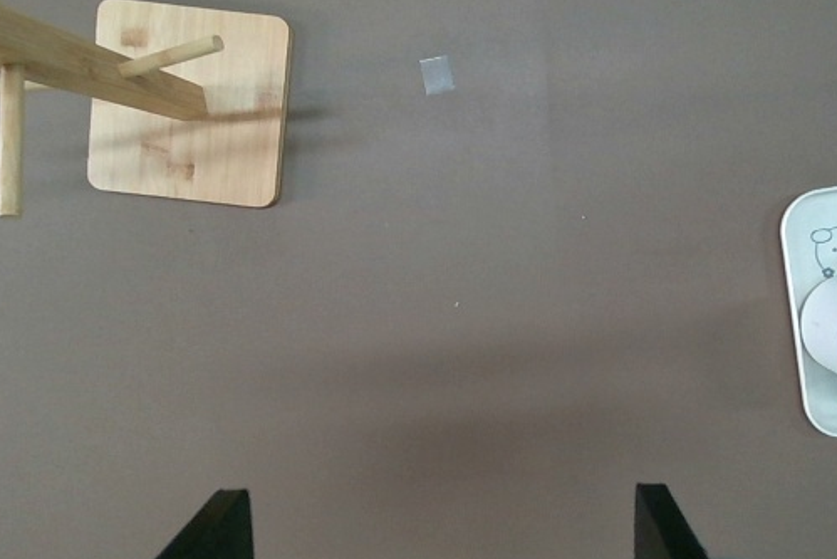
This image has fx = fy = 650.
1. Before grasping the small pale scrap located at (436, 67), does the gripper need to go left?
yes
2. How much more must the gripper move forward for its fingers to be level with the small pale scrap located at (436, 67), in cm?
about 40.1 centimeters
